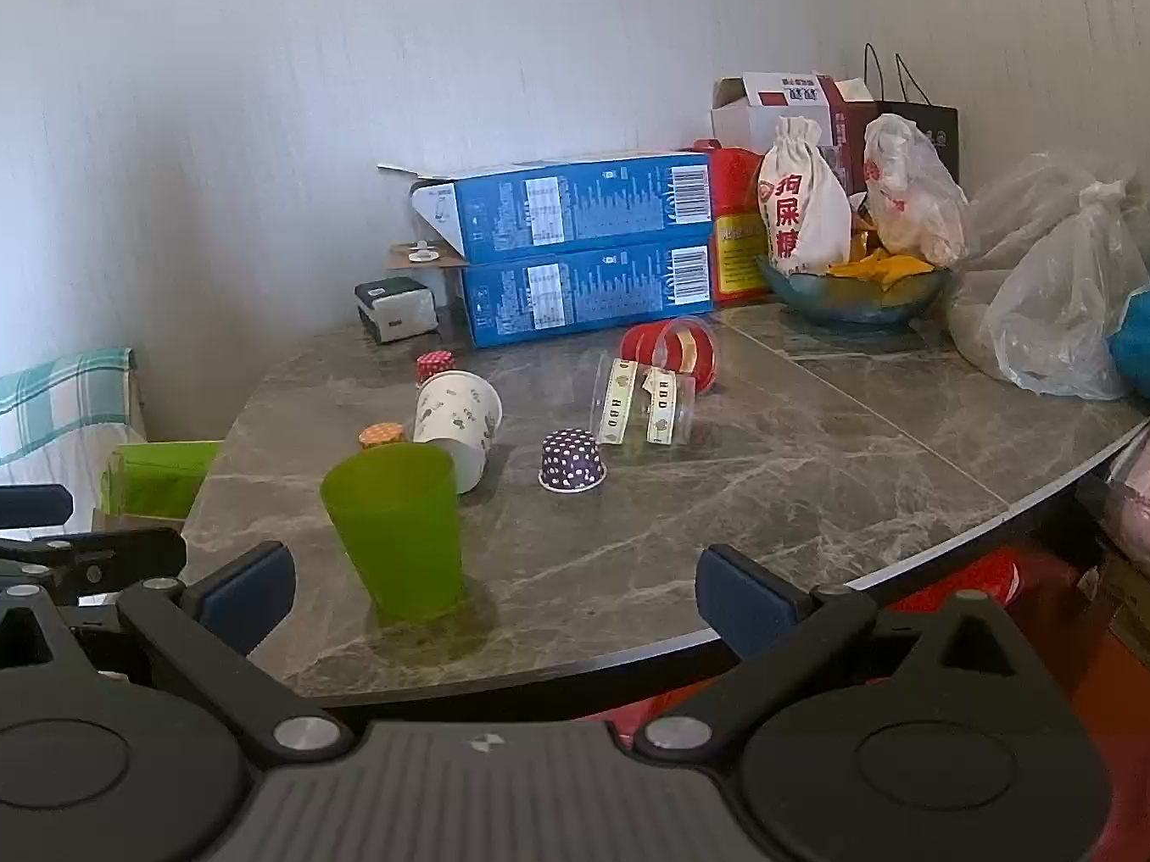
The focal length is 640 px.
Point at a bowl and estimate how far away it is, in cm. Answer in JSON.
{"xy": [831, 301], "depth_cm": 61.1}
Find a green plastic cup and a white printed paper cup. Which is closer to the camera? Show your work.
Green plastic cup: pixel (393, 497), depth ≈ 34.0 cm
White printed paper cup: pixel (459, 412), depth ≈ 46.8 cm
Comparison: 34.0 < 46.8
Closer: green plastic cup
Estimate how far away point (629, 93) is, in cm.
92.5
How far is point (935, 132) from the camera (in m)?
0.80
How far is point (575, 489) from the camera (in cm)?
44.8
